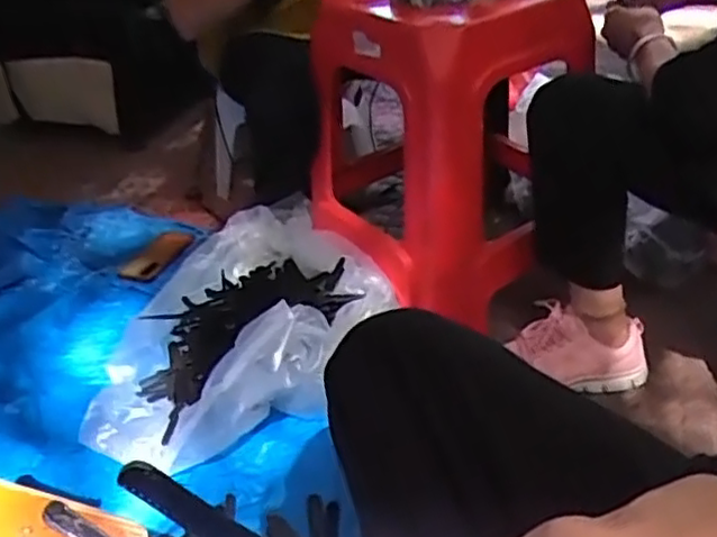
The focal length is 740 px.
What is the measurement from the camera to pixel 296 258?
1.249 metres

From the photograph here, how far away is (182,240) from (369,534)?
116.0cm

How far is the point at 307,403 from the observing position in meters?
1.041

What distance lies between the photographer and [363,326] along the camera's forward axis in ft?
1.689

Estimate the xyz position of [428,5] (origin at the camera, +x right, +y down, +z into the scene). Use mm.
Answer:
(88, -331, 928)

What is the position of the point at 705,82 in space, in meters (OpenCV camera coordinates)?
(0.353, -0.189, 0.753)

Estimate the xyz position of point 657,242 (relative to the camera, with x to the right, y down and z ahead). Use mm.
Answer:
(497, -44, 1227)

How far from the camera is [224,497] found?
93.8 centimetres

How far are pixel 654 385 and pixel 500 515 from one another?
63.9 cm

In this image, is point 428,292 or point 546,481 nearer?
point 546,481

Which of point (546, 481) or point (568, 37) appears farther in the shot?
point (568, 37)

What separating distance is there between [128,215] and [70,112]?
682 millimetres

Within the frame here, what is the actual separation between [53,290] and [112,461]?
1.758 feet

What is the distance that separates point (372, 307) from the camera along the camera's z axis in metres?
1.022

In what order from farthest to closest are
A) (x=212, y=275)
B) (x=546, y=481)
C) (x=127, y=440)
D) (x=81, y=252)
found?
(x=81, y=252)
(x=212, y=275)
(x=127, y=440)
(x=546, y=481)

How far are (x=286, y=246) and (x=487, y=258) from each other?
37.7cm

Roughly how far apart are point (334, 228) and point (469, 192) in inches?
10.69

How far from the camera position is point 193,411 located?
3.149 ft

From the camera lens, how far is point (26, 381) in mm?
1192

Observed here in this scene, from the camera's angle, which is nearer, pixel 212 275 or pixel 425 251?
pixel 425 251

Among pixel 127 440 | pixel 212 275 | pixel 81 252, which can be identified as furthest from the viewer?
pixel 81 252

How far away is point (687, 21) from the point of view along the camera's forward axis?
2.149m

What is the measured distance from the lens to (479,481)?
0.486 m
